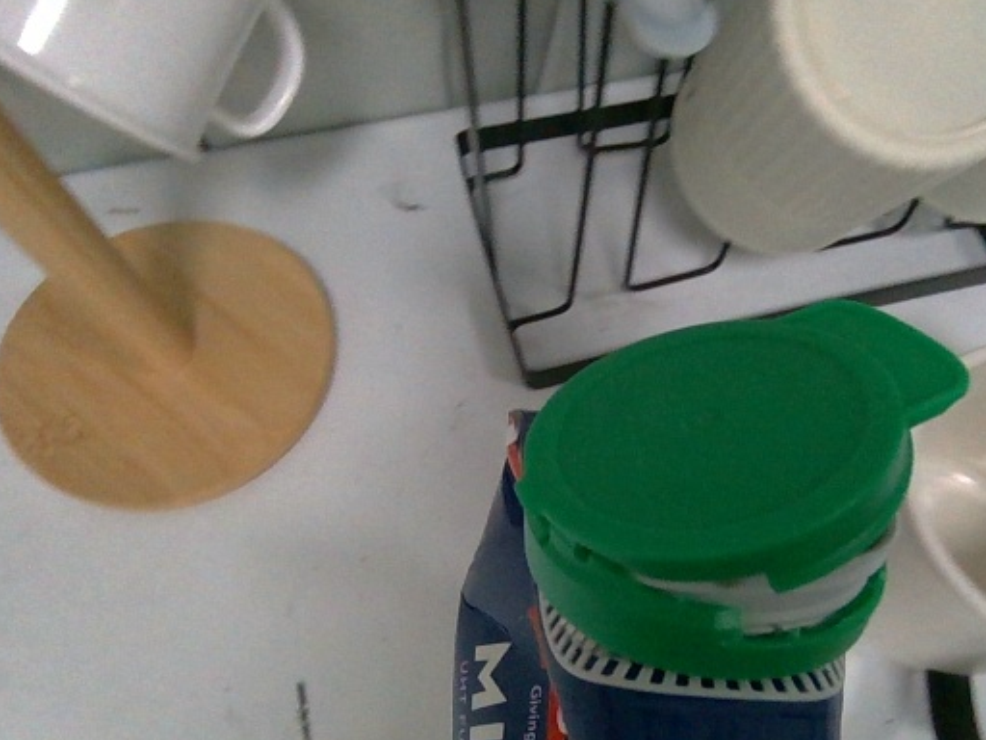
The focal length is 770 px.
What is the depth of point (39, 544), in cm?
27.6
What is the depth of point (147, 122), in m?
0.20
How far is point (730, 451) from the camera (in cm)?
6.3
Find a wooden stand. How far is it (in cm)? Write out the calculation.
Location: (164, 378)
Opposite edges: (17, 455), (144, 230)
Span in pixels = √((144 - 17)² + (455 - 230)²) = 258 px
Actual span ≈ 10.2 cm
Distance = focal length × actual span / span in pixels = 770 × 10.2 / 258 = 30.4 cm
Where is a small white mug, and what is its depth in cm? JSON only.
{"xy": [137, 49], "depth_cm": 18.9}
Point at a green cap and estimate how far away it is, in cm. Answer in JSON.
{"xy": [723, 448], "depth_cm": 6.3}
